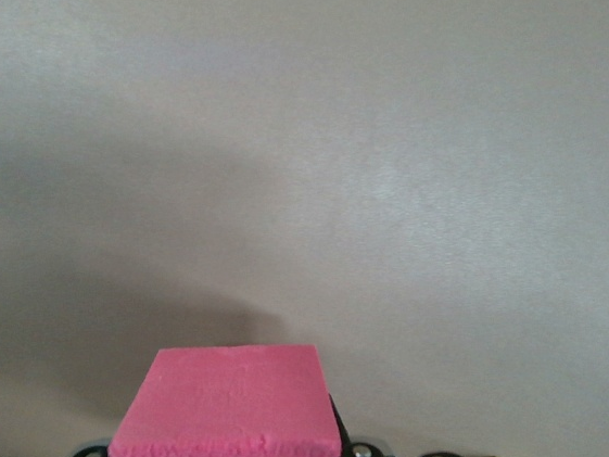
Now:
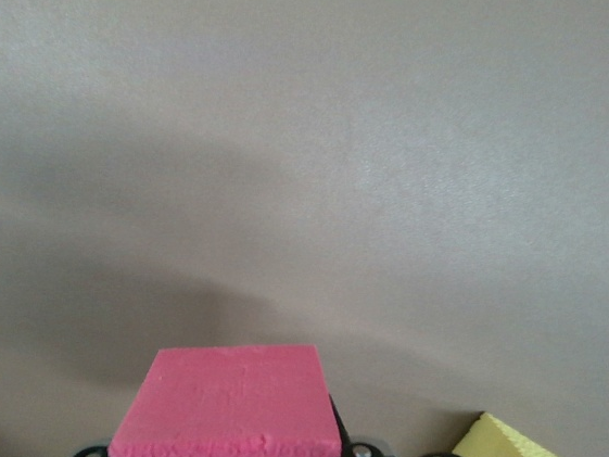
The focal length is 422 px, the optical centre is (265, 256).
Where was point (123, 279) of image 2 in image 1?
[97, 281]
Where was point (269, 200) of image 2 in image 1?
[275, 202]
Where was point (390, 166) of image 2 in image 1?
[414, 175]
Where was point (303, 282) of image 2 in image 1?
[306, 299]
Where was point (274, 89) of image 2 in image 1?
[291, 76]
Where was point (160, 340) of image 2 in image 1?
[135, 355]
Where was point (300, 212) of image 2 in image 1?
[309, 218]
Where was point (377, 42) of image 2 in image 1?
[411, 34]
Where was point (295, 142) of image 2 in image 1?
[310, 139]
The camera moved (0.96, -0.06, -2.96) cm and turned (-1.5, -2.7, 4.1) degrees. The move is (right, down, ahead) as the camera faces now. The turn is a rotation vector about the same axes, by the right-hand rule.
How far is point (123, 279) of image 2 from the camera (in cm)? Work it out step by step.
Same point in image 1: (97, 281)
Lens distortion: small
With the camera's turn undone = (97, 281) rotated by (1.5, 2.7, -4.1) degrees = (122, 281)
Disparity in y = 281 - 279 = 2 px, too small to triangulate
Estimated depth: about 23.0 cm
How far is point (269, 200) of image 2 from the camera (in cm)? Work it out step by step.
Same point in image 1: (275, 202)
Lens distortion: small
With the camera's turn undone = (275, 202) rotated by (1.5, 2.7, -4.1) degrees = (291, 189)
Disparity in x = 291 - 269 = 22 px
Pixels from centre = 291 - 265 = 26 px
Depth = (focal length * move right - pixels from centre * move ahead) / disparity = (422 * 0.96 - 26 * (-2.96)) / 22 = (405.12 - (-76.96)) / 22 = 482.08 / 22 = 21.9 cm
